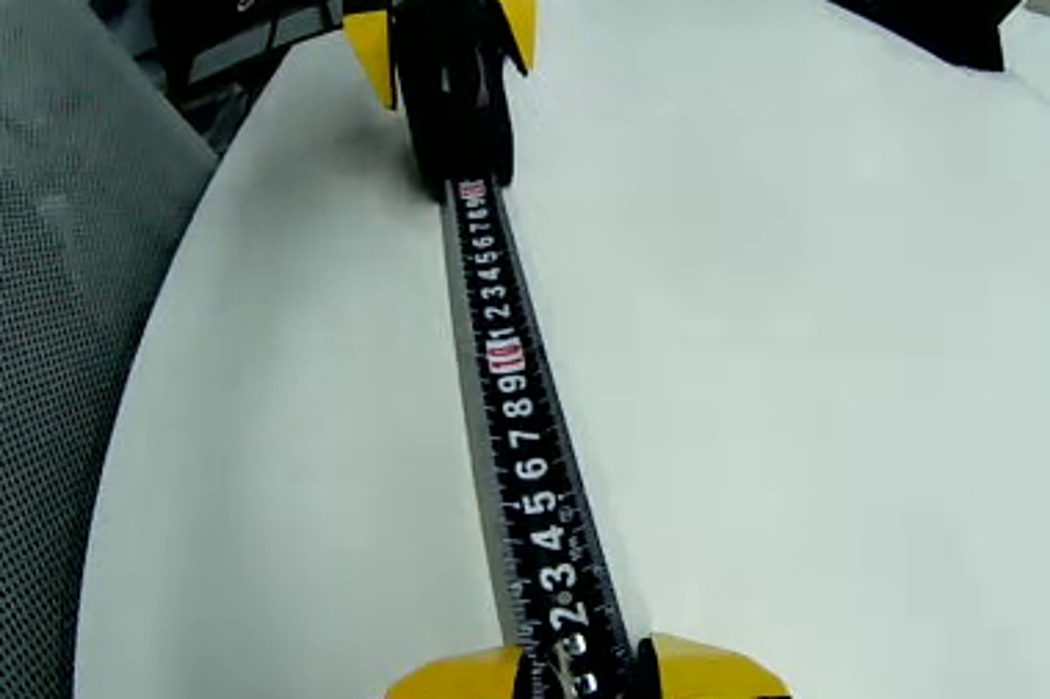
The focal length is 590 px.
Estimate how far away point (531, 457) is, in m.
0.152
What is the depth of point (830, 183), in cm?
24.3
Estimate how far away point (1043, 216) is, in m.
0.226
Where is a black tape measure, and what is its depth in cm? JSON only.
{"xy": [556, 592], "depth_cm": 12.8}
